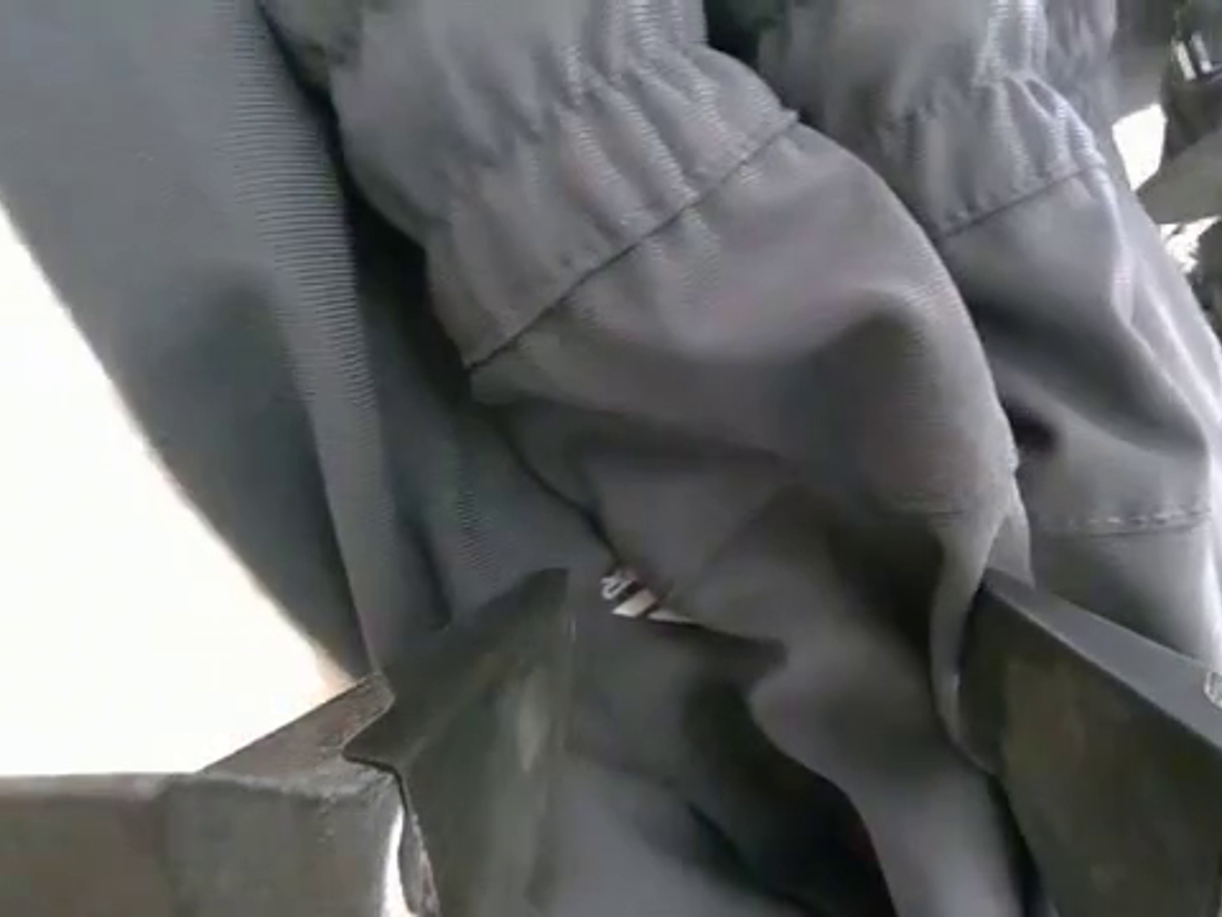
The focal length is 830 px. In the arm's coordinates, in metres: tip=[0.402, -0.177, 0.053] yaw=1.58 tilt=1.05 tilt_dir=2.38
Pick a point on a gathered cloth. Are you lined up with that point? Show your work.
Gathered cloth: pixel (734, 436)
Spot straight below the gripper: (765, 609)
Offset right in the picture ≈ -0.011 m
Offset up in the picture ≈ 0.020 m
Picture right, in the arm's axes = (cos(yaw), sin(yaw)) = (cos(1.58), sin(1.58)) = (-0.009, 1.000)
Picture up, in the arm's axes = (-sin(yaw), cos(yaw)) = (-1.000, -0.009)
Move = offset right × picture right + offset up × picture up = -0.011 × (-0.009, 1.000) + 0.020 × (-1.000, -0.009) = (-0.020, -0.011) m
New position = tip + move = (0.402, -0.177) + (-0.020, -0.011) = (0.382, -0.188) m
Distance to move = √((-0.020)² + (-0.011)²) = 0.023 m
Lined up (within 0.02 m)? 0.023 ≥ 0.02, so no
